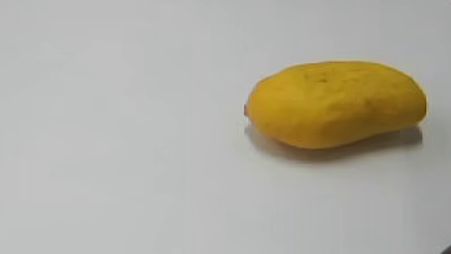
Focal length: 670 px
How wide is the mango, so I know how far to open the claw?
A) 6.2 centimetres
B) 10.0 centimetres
A) 6.2 centimetres
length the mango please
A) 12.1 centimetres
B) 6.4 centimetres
A) 12.1 centimetres
